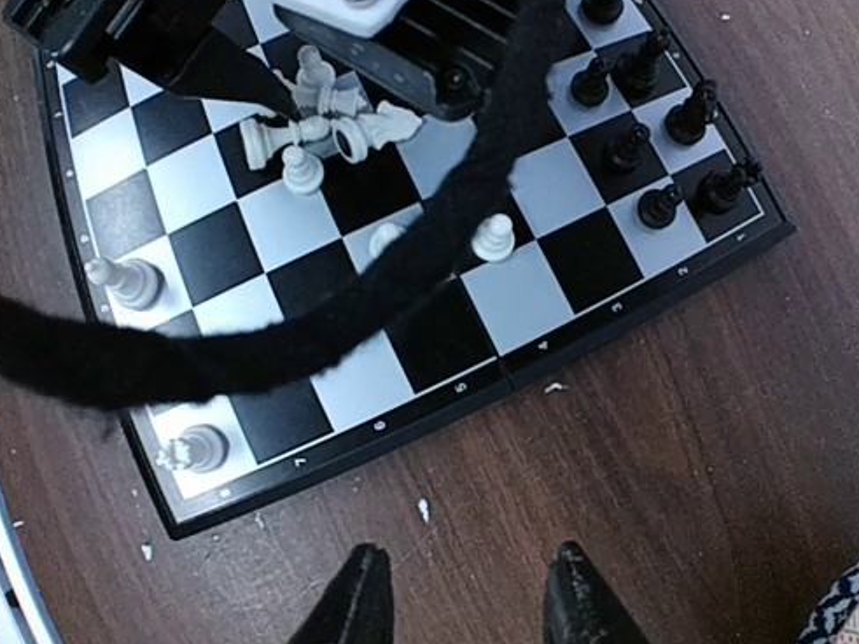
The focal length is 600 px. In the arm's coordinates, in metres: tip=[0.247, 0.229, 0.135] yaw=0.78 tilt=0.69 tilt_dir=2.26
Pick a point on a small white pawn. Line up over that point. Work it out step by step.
Small white pawn: at (303, 172)
Spot straight below the gripper: (442, 486)
Gap right in the picture ≈ -0.052 m
Gap up in the picture ≈ 0.114 m
Picture right, in the arm's axes = (cos(yaw), sin(yaw)) = (cos(0.78), sin(0.78)) = (0.711, 0.703)
Picture up, in the arm's axes = (-sin(yaw), cos(yaw)) = (-0.703, 0.711)
Move = gap right * picture right + gap up * picture up = -0.052 * (0.711, 0.703) + 0.114 * (-0.703, 0.711) = (-0.117, 0.044) m
Target = tip + move = (0.247, 0.229) + (-0.117, 0.044) = (0.130, 0.273) m
Distance to move = sqrt((-0.117)^2 + 0.044^2) = 0.125 m
Lined up before moving (within 0.02 m)? 0.125 >= 0.02, so no
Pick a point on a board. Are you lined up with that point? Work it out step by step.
Board: at (160, 189)
Spot straight below the gripper: (442, 486)
Gap right in the picture ≈ -0.113 m
Gap up in the picture ≈ 0.112 m
Picture right, in the arm's axes = (cos(yaw), sin(yaw)) = (cos(0.78), sin(0.78)) = (0.711, 0.703)
Picture up, in the arm's axes = (-sin(yaw), cos(yaw)) = (-0.703, 0.711)
Move = gap right * picture right + gap up * picture up = -0.113 * (0.711, 0.703) + 0.112 * (-0.703, 0.711) = (-0.159, 0.000) m
Target = tip + move = (0.247, 0.229) + (-0.159, 0.000) = (0.088, 0.229) m
Distance to move = sqrt((-0.159)^2 + 0.000^2) = 0.159 m
Lined up (within 0.02 m)? 0.159 >= 0.02, so no
